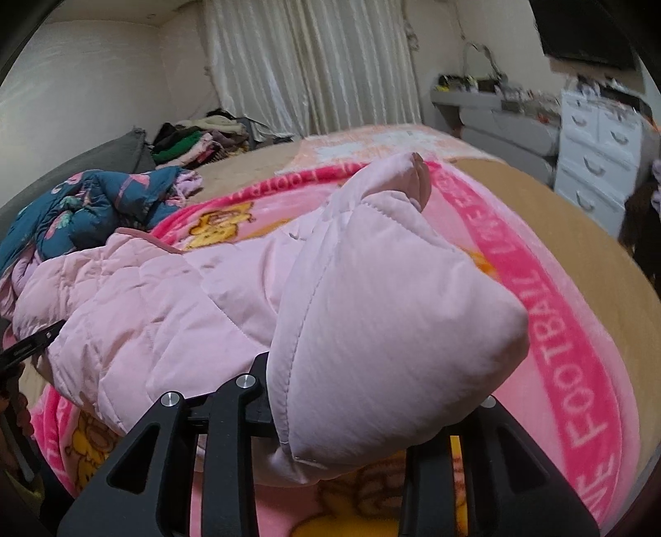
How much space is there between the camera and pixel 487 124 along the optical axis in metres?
1.366

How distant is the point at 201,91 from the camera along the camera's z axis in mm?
2062

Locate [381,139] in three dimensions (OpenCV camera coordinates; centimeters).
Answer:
(25.3, -63.9, 109.5)

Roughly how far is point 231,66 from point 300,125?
1088 mm

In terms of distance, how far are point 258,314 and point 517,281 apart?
0.307 metres

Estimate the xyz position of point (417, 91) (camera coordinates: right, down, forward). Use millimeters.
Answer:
(963, -1953, 2124)

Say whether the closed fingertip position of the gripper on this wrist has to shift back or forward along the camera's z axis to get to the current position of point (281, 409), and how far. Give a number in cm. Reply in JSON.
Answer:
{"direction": "back", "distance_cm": 6.2}

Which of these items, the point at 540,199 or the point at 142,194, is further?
the point at 142,194

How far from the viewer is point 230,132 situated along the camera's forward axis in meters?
2.002

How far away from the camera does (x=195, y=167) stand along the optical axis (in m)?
1.801

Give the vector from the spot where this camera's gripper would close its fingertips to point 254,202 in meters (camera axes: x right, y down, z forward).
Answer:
(-0.208, -0.229, 0.540)

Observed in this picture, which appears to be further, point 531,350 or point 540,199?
point 540,199

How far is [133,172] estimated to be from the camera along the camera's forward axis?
1.453m

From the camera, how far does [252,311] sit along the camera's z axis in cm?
12.5

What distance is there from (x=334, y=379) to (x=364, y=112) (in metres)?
2.856

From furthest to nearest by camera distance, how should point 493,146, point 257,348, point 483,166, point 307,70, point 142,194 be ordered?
1. point 307,70
2. point 493,146
3. point 142,194
4. point 483,166
5. point 257,348

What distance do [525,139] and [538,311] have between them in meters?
1.491

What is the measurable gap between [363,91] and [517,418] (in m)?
2.855

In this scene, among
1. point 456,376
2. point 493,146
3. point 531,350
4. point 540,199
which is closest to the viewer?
point 456,376

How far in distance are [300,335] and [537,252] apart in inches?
15.30

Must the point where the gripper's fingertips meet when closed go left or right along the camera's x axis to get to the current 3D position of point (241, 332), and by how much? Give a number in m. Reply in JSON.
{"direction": "left", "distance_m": 0.046}

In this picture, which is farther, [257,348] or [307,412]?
[257,348]

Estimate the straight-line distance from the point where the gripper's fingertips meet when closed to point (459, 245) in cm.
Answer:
29.4

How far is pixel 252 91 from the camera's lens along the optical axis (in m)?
2.142

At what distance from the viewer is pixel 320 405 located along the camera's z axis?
0.200ft

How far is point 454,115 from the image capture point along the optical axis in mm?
2078

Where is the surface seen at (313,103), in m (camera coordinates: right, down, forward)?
(-0.155, -1.726, 2.190)
